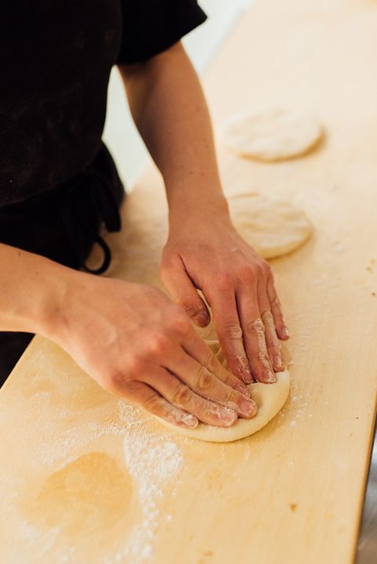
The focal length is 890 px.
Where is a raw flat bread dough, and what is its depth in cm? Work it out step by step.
Position in the image: (243, 427)
Endpoints: (190, 436), (288, 385)
Apparent size = sqrt((288 - 190)^2 + (436 - 385)^2) = 110 px
Physical size: about 9.0 cm
Distance from the camera = focal length * physical size / apparent size = 890 * 9.0 / 110 = 72.8 cm
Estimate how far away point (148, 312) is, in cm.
69.7
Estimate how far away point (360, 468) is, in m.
0.684
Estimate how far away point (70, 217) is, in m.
0.834
